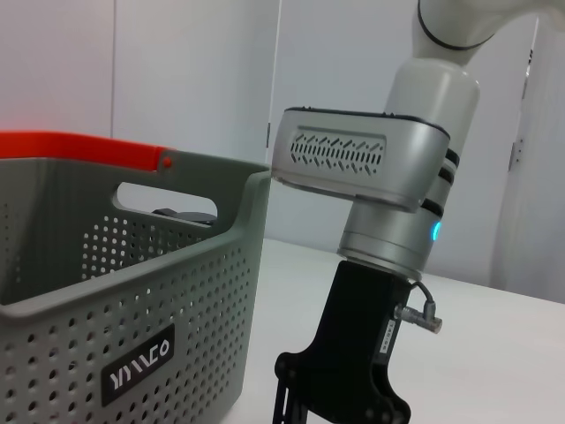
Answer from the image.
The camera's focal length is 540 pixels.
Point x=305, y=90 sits 90.2 centimeters from the camera.
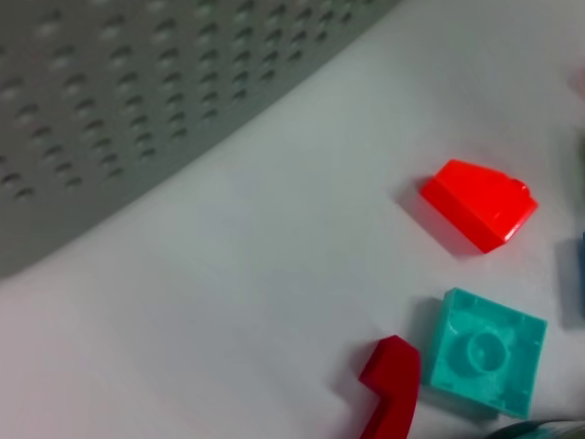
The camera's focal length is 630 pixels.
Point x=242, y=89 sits 17.8 centimeters from the camera.
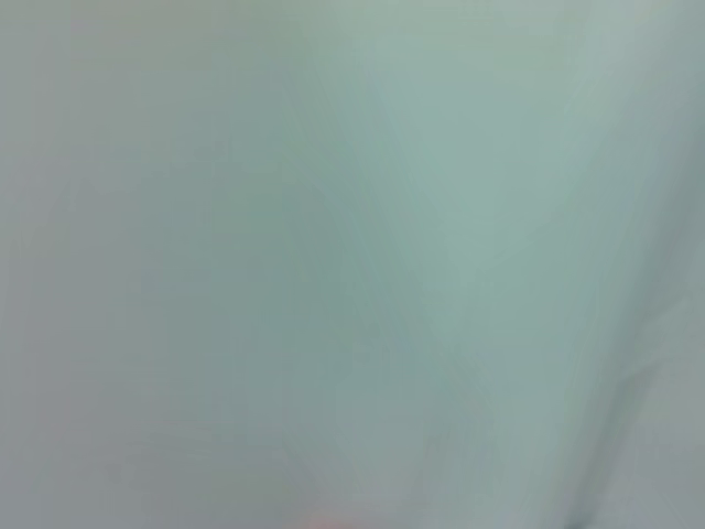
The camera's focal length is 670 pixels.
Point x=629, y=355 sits 65.9 centimeters from the camera.
